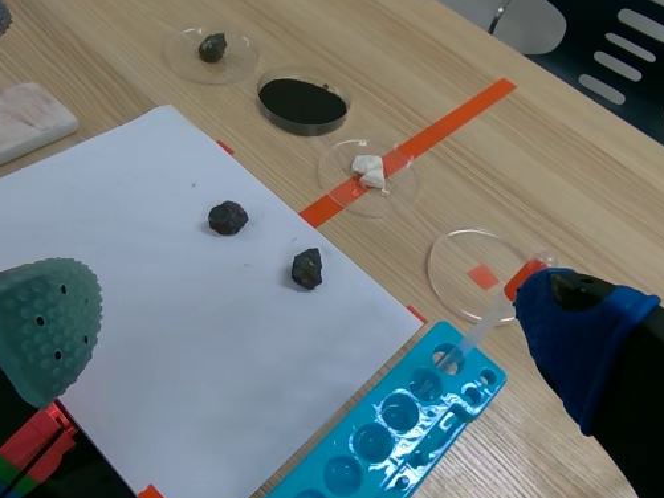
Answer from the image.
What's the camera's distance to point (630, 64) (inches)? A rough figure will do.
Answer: around 41 inches
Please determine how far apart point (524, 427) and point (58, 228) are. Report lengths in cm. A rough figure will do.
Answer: around 36 centimeters
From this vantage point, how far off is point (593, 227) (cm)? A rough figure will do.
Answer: around 46 centimeters
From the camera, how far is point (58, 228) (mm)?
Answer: around 381 millimeters
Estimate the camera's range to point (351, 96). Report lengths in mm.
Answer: around 522 millimeters
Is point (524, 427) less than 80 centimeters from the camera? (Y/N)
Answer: Y
